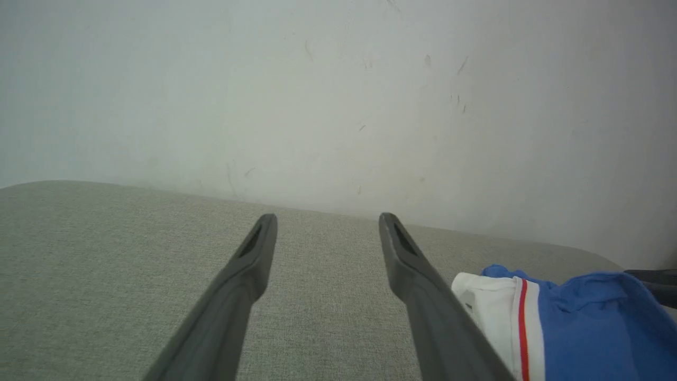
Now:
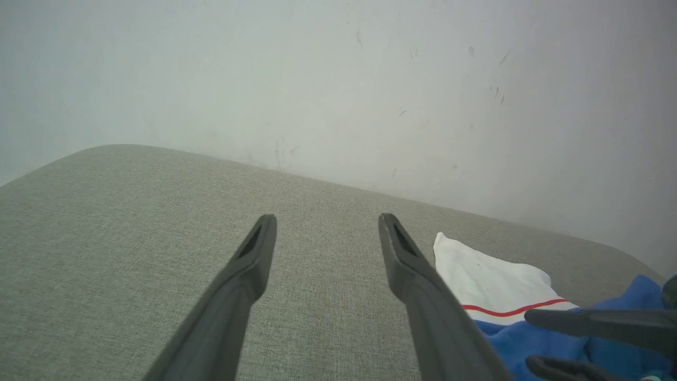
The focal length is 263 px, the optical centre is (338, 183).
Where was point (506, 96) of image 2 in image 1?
[468, 105]
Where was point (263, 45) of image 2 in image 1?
[202, 61]
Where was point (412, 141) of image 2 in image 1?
[375, 156]
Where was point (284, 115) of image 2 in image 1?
[233, 136]
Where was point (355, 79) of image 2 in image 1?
[308, 93]
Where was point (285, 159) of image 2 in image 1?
[239, 183]
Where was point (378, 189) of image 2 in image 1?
[344, 209]
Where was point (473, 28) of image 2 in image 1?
[427, 36]
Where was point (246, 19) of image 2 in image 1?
[180, 33]
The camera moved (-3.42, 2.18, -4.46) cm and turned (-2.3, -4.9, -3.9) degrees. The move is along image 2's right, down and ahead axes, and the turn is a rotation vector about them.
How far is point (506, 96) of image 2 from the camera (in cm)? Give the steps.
Same point in image 1: (468, 105)
Lens distortion: small
Without the rotation = (468, 105) rotated by (2.3, 4.9, 3.9) degrees = (505, 100)
Disparity in y = 100 - 96 = 4 px, too small to triangulate
Depth by eye ≈ 49.8 cm
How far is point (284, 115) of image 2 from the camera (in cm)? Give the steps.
Same point in image 1: (233, 136)
Lens distortion: small
Without the rotation = (233, 136) rotated by (2.3, 4.9, 3.9) degrees = (261, 120)
Disparity in x = 261 - 284 = -23 px
Pixels from centre = 261 - 338 = -77 px
Depth = (focal length · move right - pixels from centre · move ahead) / disparity = (263 · (-3.42) - (-77) · (-4.46)) / (-23) = (-899.46 - 343.42) / (-23) = -1242.88 / (-23) = 54.0 cm
